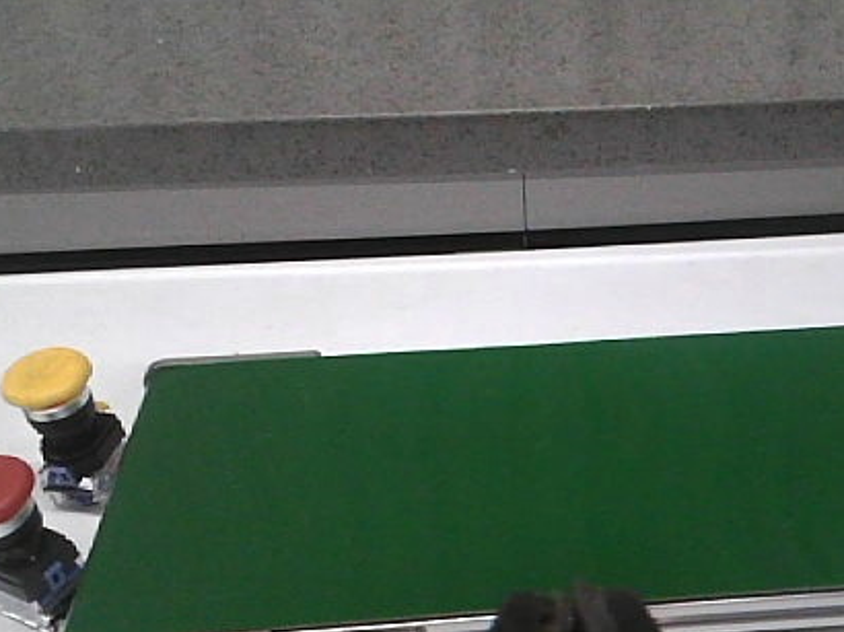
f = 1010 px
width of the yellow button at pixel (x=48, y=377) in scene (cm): 3.6
